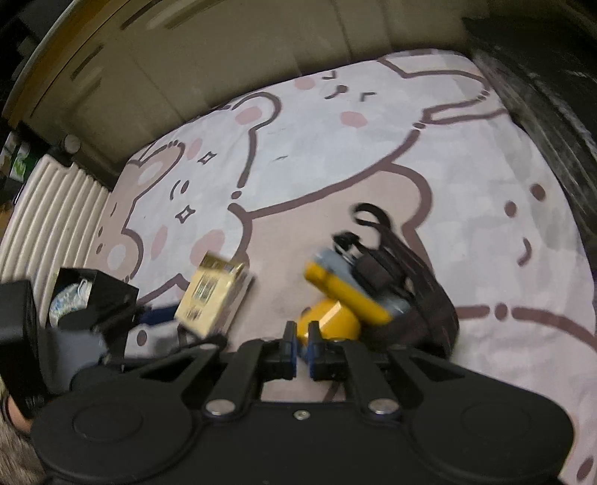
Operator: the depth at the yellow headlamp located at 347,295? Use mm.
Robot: ~171 mm
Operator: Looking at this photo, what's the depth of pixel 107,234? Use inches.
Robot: ~16.9 in
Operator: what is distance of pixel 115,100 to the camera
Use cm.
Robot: ~40.1 cm
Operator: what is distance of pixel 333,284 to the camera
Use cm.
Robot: ~17.5 cm
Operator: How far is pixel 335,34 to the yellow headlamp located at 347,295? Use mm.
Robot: ~411 mm
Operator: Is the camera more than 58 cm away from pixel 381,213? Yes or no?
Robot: no
